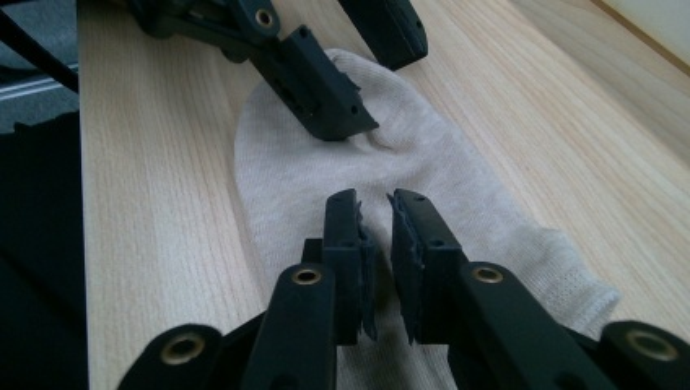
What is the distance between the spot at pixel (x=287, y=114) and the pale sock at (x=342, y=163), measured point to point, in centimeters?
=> 3.2 cm
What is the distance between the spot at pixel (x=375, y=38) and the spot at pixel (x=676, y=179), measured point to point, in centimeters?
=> 12.6 cm
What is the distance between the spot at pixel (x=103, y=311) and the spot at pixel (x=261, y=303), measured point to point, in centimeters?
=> 4.8 cm
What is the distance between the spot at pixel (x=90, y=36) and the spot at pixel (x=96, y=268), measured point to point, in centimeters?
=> 12.2 cm
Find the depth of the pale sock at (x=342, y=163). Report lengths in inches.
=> 4.2 in
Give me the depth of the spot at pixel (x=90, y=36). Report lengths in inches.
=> 6.6 in
